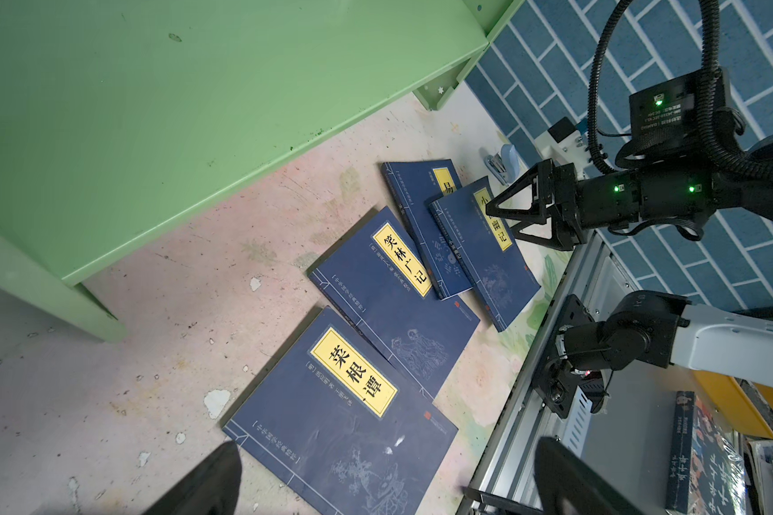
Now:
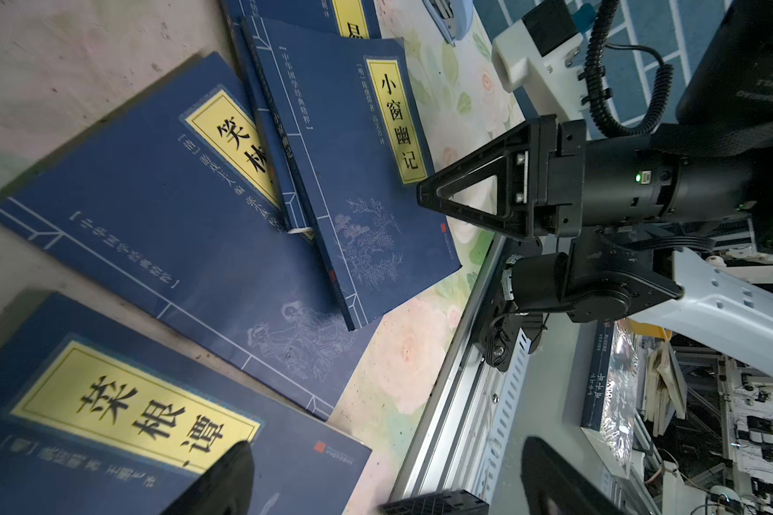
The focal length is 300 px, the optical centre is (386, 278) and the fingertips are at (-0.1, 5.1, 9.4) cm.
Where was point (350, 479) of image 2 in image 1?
[443, 444]
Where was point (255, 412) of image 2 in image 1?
[395, 382]
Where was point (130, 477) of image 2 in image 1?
[342, 397]
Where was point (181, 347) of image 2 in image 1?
[363, 341]
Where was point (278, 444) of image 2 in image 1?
[405, 405]
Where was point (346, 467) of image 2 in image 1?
[442, 435]
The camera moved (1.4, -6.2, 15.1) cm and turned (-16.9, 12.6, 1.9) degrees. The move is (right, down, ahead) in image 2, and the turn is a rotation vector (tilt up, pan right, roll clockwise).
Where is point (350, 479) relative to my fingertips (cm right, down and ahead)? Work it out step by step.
Match in image 1: (443, 444)
Lens distortion: small
Without the rotation = (443, 444) rotated by (16.9, -12.6, -1.9) degrees = (377, 339)
Parallax in y = 339 - 479 = -140 px
Pixels from centre = 339 - 278 = 61 px
Depth = (focal length * move down - pixels from centre * move ahead) / parallax = (300 * (-6.2) - 61 * 15.1) / (-140) = (-1860 - 921.1) / (-140) = -2781.1 / (-140) = 19.9 cm
Right of the camera: about -2.4 cm
Down from the camera: about 12.4 cm
Offset = (right, down, depth) - fingertips = (-2.4, 12.4, 19.9) - (-0.1, 5.1, 9.4) = (-2.3, 7.3, 10.5) cm
Between the fingers? no
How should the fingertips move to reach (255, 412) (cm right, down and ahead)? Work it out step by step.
Match in image 1: (395, 382)
Lens distortion: small
Without the rotation = (395, 382) rotated by (16.9, -12.6, -1.9) degrees = (331, 291)
Parallax in y = 291 - 412 = -121 px
Pixels from centre = 291 - 278 = 13 px
Depth = (focal length * move down - pixels from centre * move ahead) / parallax = (300 * (-6.2) - 13 * 15.1) / (-121) = (-1860 - 196.3) / (-121) = -2056.3 / (-121) = 17.0 cm
Right of the camera: about -7.4 cm
Down from the camera: about 7.0 cm
Offset = (right, down, depth) - fingertips = (-7.4, 7.0, 17.0) - (-0.1, 5.1, 9.4) = (-7.3, 1.9, 7.6) cm
Between the fingers? no
